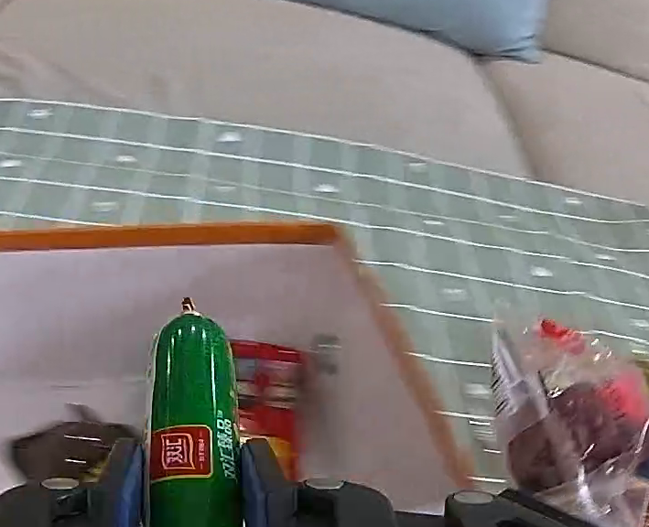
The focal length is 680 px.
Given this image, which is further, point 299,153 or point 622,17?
point 622,17

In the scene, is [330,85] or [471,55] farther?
[471,55]

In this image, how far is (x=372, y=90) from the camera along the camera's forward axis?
78.7cm

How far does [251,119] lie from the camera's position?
2.228 ft

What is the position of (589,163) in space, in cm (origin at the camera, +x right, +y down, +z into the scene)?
(32.7, -12.2, 78.9)

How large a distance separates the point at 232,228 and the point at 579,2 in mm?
963

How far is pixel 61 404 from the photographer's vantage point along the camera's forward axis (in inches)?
14.11

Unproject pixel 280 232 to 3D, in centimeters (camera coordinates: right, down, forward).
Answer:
(-2.3, -1.6, 35.3)

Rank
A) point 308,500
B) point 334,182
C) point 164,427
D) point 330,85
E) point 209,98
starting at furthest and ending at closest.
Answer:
point 330,85, point 209,98, point 334,182, point 164,427, point 308,500

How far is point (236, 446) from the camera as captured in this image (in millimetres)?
143

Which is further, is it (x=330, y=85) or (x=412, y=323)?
(x=330, y=85)

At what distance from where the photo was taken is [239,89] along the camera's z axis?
0.716 m

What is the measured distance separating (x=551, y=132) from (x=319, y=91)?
1.012 feet

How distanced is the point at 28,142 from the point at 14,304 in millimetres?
302

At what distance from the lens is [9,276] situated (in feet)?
1.021

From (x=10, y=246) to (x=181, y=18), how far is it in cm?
63.1

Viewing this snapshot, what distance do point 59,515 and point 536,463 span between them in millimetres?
125

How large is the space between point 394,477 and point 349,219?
0.308 m

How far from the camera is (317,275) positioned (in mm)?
373

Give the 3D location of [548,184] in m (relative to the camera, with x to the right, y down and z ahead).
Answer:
(0.257, -0.090, 0.748)

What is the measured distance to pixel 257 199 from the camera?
57.3cm

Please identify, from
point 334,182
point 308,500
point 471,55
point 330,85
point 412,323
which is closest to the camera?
point 308,500

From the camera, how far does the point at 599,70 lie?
106.1 centimetres
